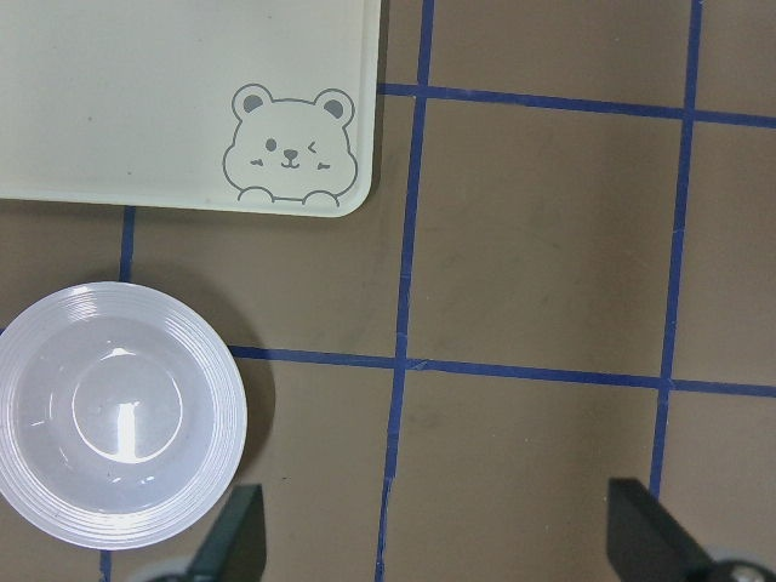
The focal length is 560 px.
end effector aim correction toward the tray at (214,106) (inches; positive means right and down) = [-7, -7]
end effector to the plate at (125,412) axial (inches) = 13
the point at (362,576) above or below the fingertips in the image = below
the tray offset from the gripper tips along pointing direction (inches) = 14
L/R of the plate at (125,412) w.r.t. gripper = left
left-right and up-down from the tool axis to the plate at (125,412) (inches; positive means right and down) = [-10, 3]
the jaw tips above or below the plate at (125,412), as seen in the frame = below
